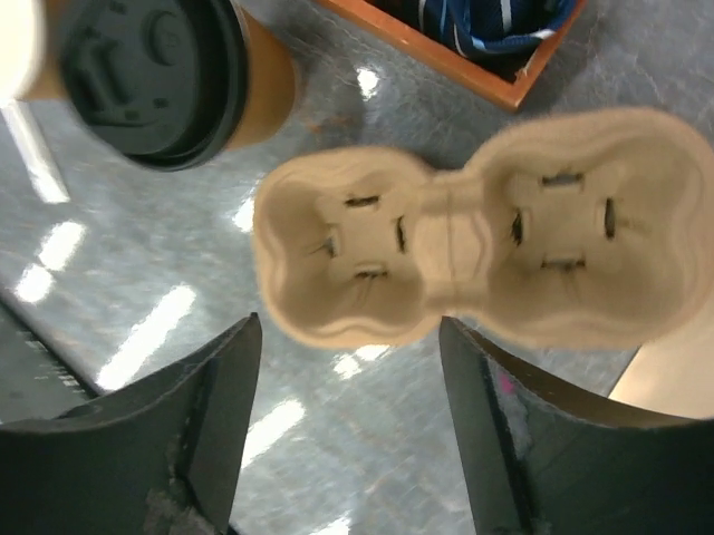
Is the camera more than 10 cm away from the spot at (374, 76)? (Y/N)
Y.
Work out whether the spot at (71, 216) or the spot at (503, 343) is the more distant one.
spot at (71, 216)
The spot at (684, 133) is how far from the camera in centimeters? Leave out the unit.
17.2
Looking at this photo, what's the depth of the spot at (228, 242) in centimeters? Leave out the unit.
30.5
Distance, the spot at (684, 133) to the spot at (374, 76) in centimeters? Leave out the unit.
15.4
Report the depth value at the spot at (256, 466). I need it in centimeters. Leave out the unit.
35.6
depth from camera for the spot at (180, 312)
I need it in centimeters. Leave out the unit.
33.4
